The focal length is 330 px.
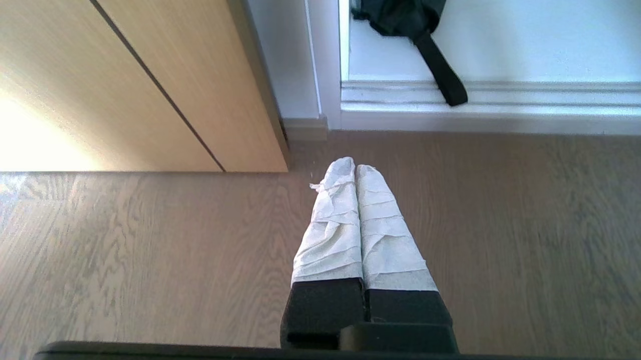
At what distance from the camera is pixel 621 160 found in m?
0.771

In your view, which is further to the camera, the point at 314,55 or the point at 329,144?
the point at 329,144

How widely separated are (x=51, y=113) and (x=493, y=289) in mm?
926

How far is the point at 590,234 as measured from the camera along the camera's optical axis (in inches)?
27.71

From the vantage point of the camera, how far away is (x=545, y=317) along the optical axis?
0.642m

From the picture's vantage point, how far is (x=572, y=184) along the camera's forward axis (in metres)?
0.754

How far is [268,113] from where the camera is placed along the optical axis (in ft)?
1.888

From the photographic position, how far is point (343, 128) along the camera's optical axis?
853 mm

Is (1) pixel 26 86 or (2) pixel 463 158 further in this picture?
(2) pixel 463 158

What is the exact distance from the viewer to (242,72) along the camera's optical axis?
1.548ft

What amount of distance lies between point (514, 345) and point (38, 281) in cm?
103.6

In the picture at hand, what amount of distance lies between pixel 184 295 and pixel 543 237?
0.799m

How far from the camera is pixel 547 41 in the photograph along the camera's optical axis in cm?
83.1

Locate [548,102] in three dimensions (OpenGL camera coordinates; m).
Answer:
(0.540, 0.197, -0.766)

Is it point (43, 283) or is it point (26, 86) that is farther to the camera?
point (43, 283)

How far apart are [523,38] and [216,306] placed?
1002 millimetres

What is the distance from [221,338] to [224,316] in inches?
1.70

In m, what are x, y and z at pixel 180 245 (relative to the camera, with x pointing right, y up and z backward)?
(-0.330, -0.143, -0.747)

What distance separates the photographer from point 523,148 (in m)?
0.800

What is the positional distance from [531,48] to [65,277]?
1.266 metres

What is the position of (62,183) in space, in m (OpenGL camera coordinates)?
(-0.679, 0.001, -0.834)
